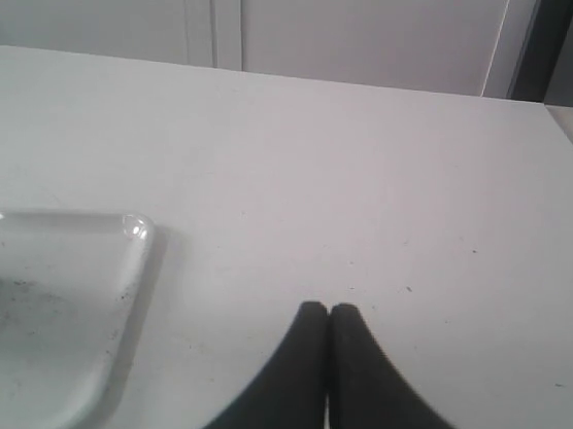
> By how much, and which way, is the white plate near [72, 266] off to the side of the gripper in cm? A rough figure will do.
Left by 18 cm.
> Project the fingertip-to-white plate near [72, 266] vector onto the approach axis: how long is it in cm? A rough figure will do.
Roughly 23 cm.
